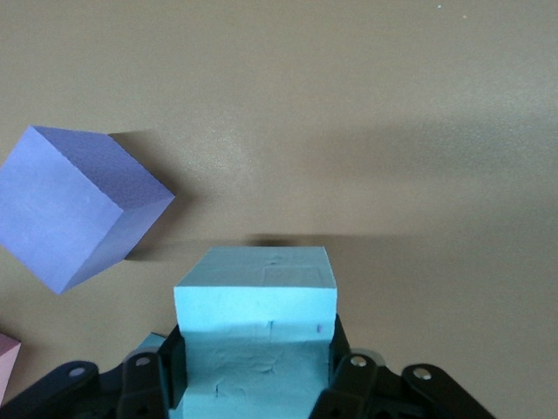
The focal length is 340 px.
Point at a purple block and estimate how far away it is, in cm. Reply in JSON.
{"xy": [75, 206], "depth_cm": 16.3}
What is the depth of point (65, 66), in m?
0.21
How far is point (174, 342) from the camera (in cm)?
12.8
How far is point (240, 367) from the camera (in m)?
0.13
